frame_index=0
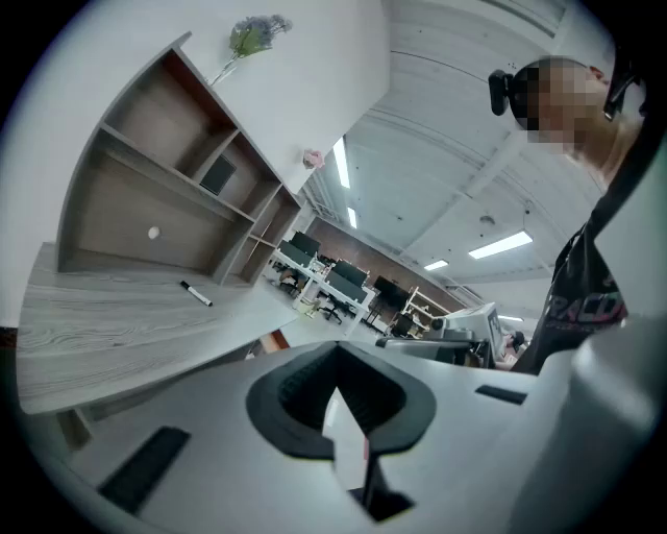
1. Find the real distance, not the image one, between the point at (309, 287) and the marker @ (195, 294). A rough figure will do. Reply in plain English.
Somewhere around 2.2 m.
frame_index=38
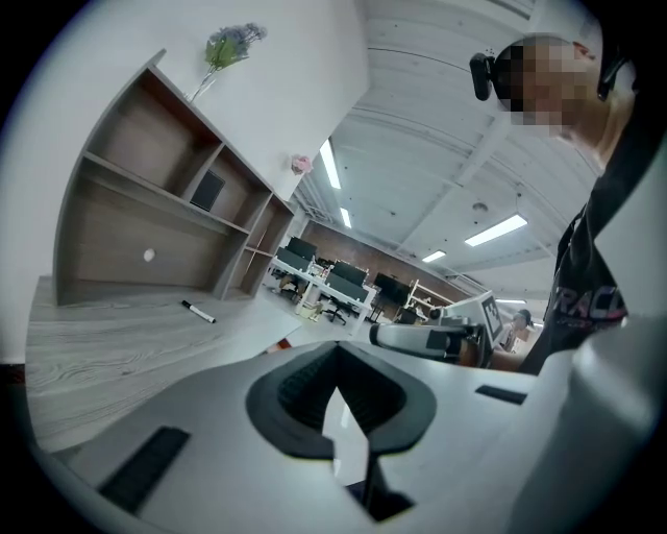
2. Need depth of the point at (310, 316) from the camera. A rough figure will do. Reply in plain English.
It's about 2.6 m away.
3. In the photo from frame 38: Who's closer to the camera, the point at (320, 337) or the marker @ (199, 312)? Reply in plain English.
Looks like the marker @ (199, 312).
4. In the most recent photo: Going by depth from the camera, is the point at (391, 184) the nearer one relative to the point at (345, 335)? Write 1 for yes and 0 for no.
1
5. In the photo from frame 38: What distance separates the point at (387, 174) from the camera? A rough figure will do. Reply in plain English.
Depth: 2.1 m.
